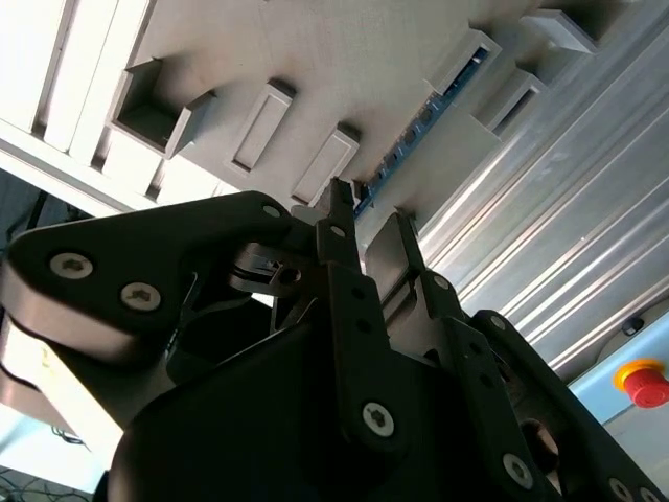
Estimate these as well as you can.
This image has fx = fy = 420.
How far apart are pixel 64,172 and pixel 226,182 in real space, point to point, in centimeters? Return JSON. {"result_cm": 11.6}
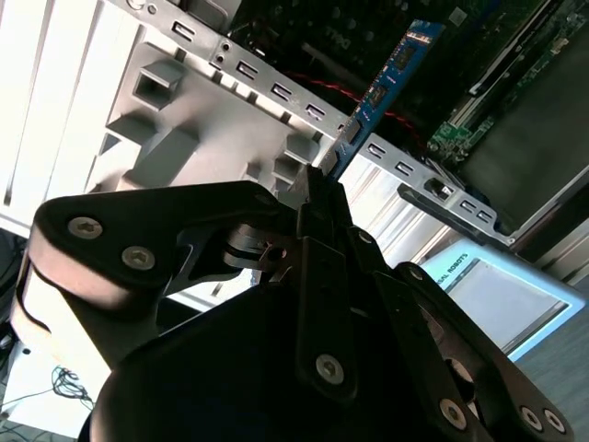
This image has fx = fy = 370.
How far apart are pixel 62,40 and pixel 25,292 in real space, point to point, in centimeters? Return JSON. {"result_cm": 35.8}
